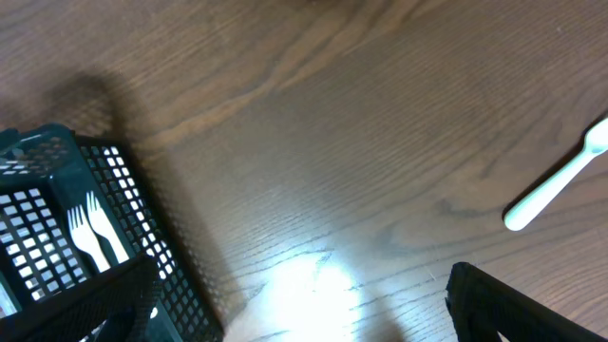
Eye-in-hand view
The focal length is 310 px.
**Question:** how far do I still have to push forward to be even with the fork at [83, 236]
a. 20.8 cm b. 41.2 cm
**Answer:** a. 20.8 cm

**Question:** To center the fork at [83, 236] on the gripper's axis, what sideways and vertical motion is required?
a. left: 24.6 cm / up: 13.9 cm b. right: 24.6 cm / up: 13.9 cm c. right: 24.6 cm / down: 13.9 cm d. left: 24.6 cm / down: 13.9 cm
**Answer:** d. left: 24.6 cm / down: 13.9 cm

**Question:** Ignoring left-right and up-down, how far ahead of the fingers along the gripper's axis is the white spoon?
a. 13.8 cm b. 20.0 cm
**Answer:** b. 20.0 cm

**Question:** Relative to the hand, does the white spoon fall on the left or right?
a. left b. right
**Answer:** b. right

